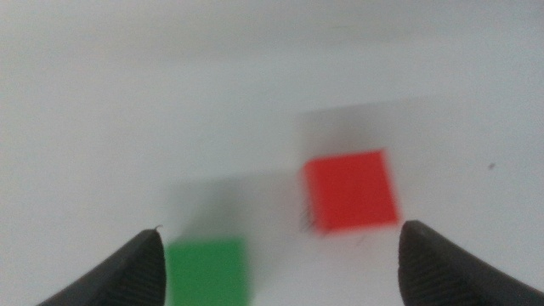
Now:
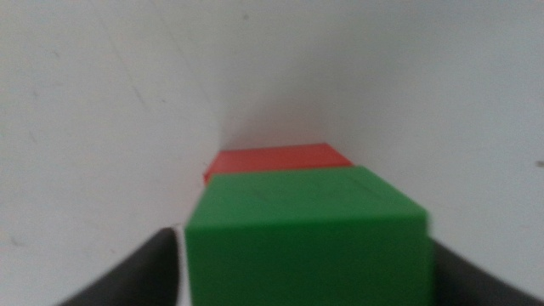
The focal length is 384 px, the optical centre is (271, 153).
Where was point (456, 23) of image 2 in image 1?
[422, 87]
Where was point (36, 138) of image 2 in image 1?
[190, 165]
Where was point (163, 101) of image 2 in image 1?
[263, 139]
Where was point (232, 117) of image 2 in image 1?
[303, 146]
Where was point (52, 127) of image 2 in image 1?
[199, 157]
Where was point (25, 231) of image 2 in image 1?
[179, 224]
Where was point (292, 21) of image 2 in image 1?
[332, 92]
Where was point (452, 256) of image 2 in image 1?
on the gripper
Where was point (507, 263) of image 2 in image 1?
[492, 228]
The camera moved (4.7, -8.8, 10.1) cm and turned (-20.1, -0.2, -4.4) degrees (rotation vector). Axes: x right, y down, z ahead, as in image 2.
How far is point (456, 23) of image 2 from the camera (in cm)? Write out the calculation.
Same point in image 1: (422, 87)
Lens distortion: small
Without the rotation = (422, 87) rotated by (20.1, 0.2, 4.4) degrees = (454, -53)
Shift in y = -53 − 23 = -76 px
Pixels from centre = -53 − 153 = -206 px
Depth = (focal length × move down − pixels from centre × move ahead) / shift = (384 × (-8.8) − (-206) × 10.1) / (-76) = (-3379.2 − (-2080.6)) / (-76) = -1298.6 / (-76) = 17.1 cm
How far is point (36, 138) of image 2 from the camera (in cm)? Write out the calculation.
Same point in image 1: (190, 165)
Lens distortion: small
Without the rotation = (190, 165) rotated by (20.1, 0.2, 4.4) degrees = (192, 19)
Shift in x = 192 − 36 = 156 px
Pixels from centre = 192 − 271 = -79 px
Depth = (focal length × move right − pixels from centre × move ahead) / shift = (384 × 4.7 − (-79) × 10.1) / 156 = (1804.8 − (-797.9)) / 156 = 2602.7 / 156 = 16.7 cm
